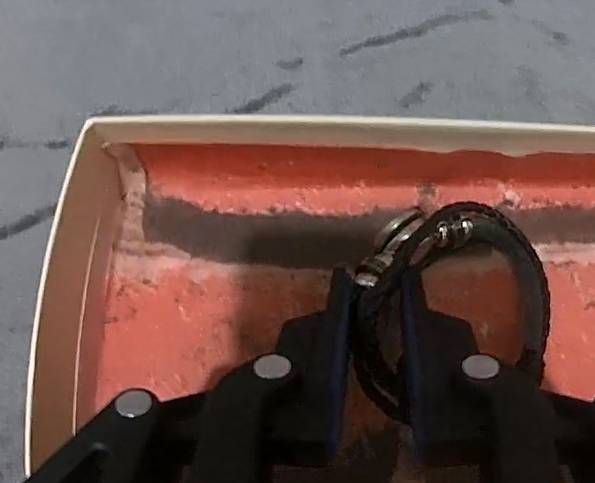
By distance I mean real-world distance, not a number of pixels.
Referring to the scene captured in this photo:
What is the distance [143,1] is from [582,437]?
226 millimetres

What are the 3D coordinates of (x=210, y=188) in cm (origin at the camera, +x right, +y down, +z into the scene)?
(-2.9, -1.7, 14.9)

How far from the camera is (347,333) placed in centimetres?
9.6

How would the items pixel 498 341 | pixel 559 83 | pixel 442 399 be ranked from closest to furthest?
pixel 442 399 → pixel 498 341 → pixel 559 83

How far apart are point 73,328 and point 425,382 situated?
10.0cm

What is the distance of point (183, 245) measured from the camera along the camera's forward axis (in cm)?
14.6

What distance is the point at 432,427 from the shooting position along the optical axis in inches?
2.66

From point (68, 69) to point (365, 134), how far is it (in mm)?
142

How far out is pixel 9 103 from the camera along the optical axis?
17.4 centimetres

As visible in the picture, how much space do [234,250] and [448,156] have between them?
2.83 inches

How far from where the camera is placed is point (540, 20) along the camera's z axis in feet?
0.537

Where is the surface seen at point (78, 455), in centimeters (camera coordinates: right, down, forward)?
(-3.6, 3.5, 6.1)

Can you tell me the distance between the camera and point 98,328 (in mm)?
135

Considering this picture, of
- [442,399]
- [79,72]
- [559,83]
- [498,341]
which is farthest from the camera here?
[79,72]

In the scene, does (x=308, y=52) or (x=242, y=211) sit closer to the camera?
(x=242, y=211)

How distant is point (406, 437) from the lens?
0.122 metres

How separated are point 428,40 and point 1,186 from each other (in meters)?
0.188

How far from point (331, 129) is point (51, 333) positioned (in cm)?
9.8

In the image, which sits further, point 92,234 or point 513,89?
point 513,89

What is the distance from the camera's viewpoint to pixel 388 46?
0.544ft

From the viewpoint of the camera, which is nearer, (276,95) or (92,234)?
(92,234)

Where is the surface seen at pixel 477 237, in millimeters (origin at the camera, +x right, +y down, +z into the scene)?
(55, 0, 132)

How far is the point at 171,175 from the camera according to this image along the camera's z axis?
148 mm
